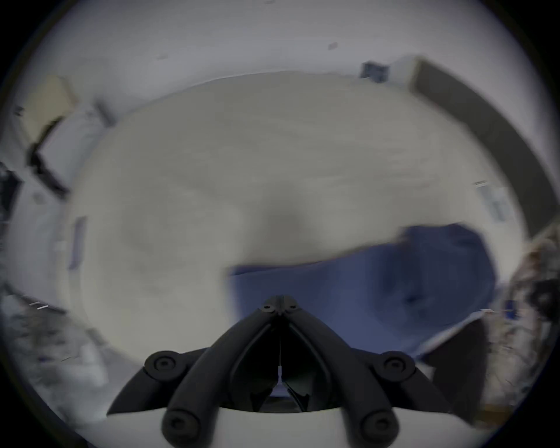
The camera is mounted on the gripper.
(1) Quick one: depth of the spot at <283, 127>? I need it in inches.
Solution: The spot at <283, 127> sits about 11 inches away.
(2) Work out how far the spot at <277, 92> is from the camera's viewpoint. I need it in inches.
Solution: About 13 inches.
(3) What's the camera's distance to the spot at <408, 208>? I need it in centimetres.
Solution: The camera is 17 centimetres from the spot at <408, 208>.
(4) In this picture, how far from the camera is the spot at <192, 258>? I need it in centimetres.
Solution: Maybe 23 centimetres.
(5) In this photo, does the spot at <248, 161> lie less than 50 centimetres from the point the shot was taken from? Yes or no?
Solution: yes
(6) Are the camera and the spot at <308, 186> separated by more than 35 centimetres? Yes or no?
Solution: no
